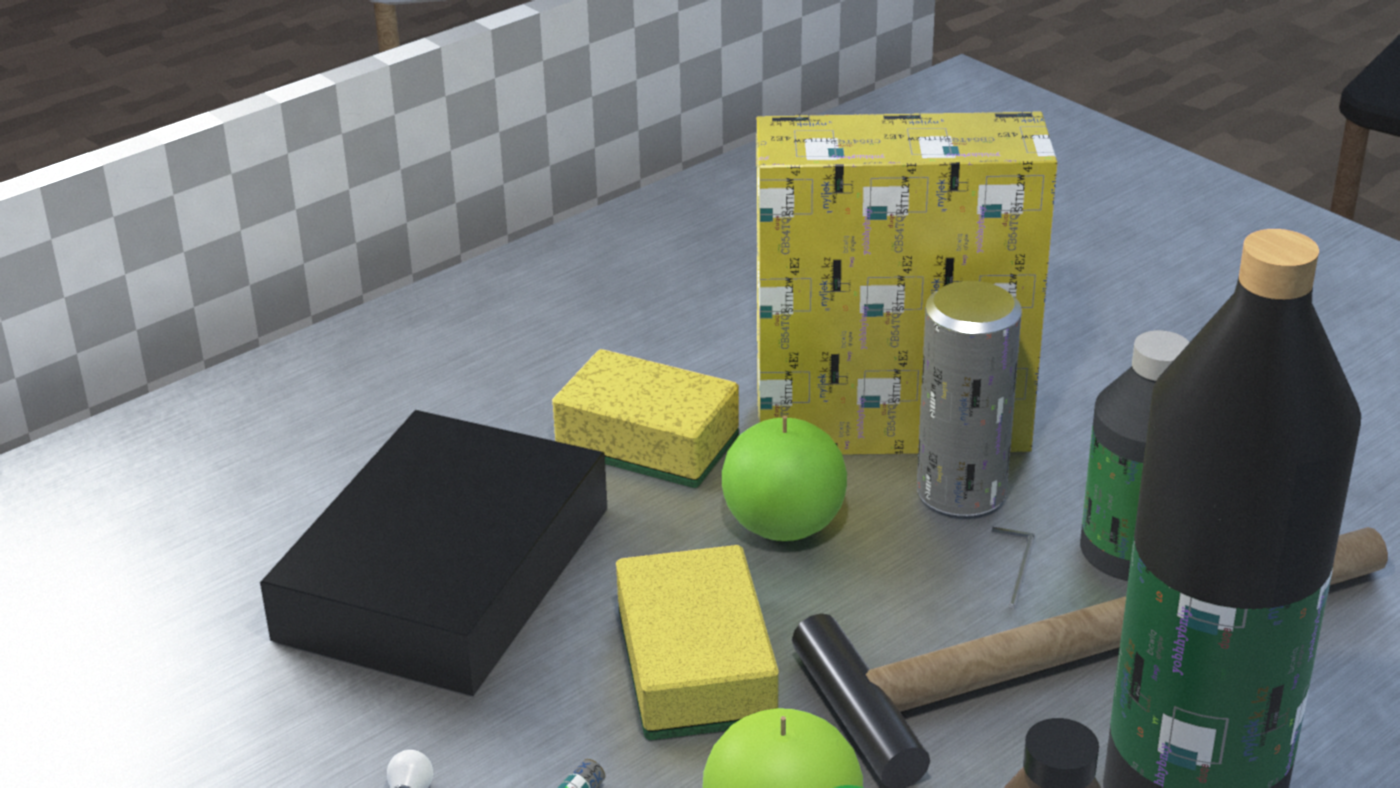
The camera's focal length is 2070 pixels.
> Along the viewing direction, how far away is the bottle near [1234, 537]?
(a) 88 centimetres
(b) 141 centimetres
a
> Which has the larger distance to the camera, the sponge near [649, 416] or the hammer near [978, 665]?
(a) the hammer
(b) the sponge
b
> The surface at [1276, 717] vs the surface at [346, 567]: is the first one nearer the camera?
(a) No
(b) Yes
b
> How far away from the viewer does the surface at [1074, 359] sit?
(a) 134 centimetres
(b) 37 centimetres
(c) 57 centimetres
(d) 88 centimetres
a
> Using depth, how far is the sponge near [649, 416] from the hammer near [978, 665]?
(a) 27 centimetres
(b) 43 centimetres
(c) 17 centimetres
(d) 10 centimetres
a
